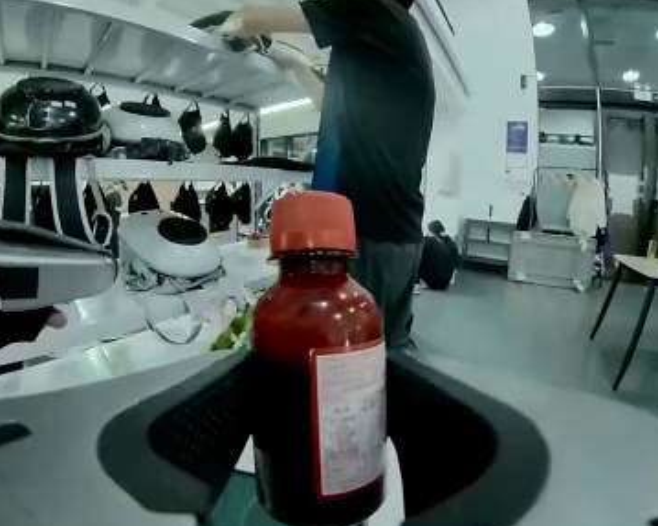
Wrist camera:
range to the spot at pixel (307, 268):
8.6 centimetres.
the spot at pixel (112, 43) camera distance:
57.2 centimetres.
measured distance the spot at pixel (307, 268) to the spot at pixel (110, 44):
110.5 centimetres.
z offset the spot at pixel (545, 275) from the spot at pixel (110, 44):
262.4 centimetres.
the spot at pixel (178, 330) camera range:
77.5 centimetres.
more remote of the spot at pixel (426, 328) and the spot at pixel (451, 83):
The spot at pixel (451, 83).
